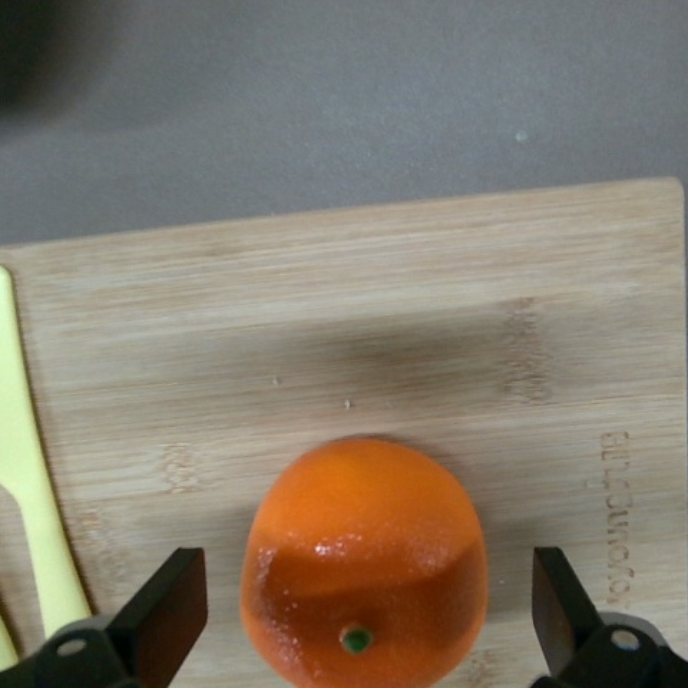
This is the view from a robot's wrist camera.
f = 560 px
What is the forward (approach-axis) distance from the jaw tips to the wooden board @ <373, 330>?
3 cm
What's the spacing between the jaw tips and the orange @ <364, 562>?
2 cm
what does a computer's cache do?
it keeps frequently used data close at hand so the computer can get to it faster.
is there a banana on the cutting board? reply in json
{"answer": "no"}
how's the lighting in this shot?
a bit dim, with soft shadows
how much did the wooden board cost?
can't tell from the photo
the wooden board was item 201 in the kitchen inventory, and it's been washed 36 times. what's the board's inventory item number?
item 201
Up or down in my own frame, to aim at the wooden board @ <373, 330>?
up
